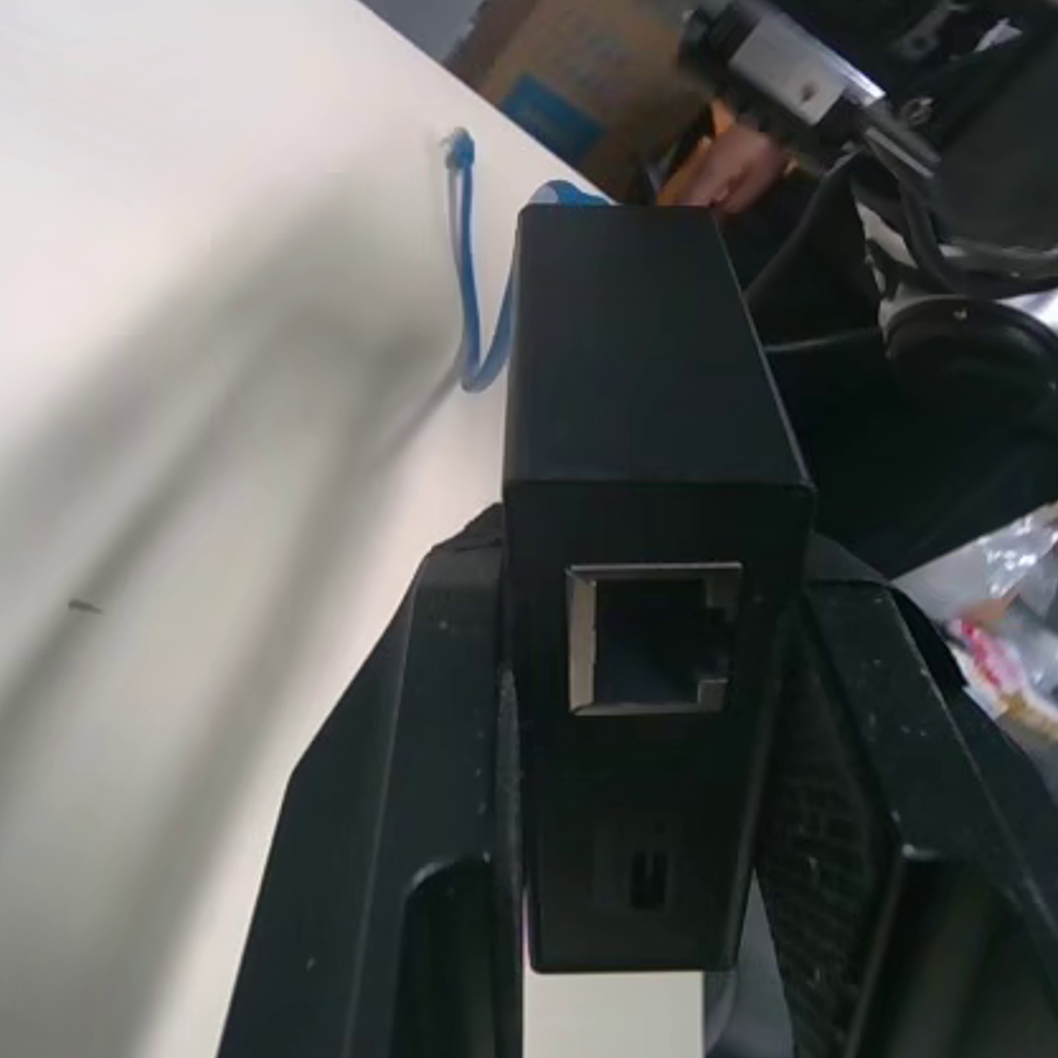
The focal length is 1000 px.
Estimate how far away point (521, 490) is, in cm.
7.0
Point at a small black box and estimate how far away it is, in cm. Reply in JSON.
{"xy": [655, 493], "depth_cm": 7.0}
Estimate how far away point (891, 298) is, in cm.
32.3
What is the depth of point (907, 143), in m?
0.17
